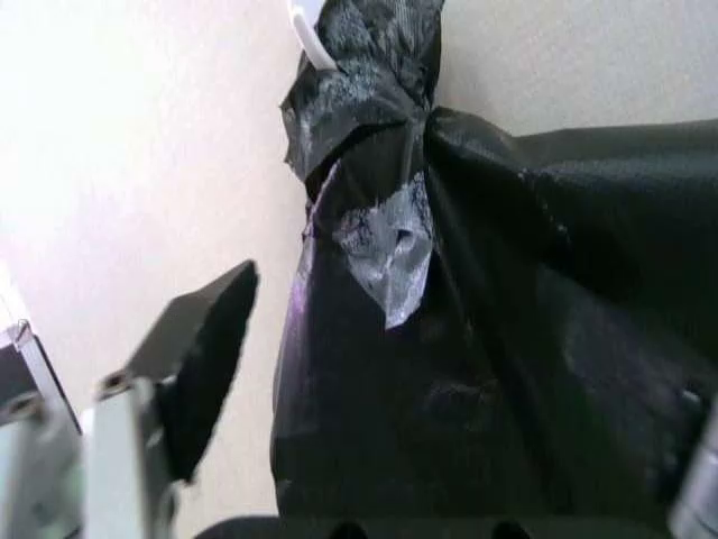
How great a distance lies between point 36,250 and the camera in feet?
1.491

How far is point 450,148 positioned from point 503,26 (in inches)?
2.89

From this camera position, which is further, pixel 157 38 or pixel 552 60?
pixel 157 38

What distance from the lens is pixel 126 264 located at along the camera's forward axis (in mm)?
351

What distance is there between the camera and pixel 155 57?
0.831 ft

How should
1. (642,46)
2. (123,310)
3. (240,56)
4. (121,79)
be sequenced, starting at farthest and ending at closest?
(123,310), (121,79), (240,56), (642,46)

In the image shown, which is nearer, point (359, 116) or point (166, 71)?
point (359, 116)

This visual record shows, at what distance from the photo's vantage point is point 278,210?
0.765ft

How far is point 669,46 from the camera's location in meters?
0.122

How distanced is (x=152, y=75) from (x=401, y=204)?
239 millimetres

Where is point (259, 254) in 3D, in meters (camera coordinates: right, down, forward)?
(-0.066, -0.009, 0.253)

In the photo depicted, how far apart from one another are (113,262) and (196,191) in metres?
0.160

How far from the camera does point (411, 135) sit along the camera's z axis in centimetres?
10.4

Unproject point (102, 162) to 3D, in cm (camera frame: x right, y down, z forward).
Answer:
(-22.6, -7.4, 32.4)

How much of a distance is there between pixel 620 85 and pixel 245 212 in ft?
0.687

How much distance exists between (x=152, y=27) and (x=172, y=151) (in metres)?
0.062

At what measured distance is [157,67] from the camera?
25.5cm

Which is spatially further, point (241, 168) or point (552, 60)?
point (241, 168)

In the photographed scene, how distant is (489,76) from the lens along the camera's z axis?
0.153 meters

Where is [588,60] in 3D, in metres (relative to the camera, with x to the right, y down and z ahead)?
(0.087, -0.059, 0.134)

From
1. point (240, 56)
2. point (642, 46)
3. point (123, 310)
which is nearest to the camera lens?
point (642, 46)

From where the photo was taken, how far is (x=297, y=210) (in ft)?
0.740
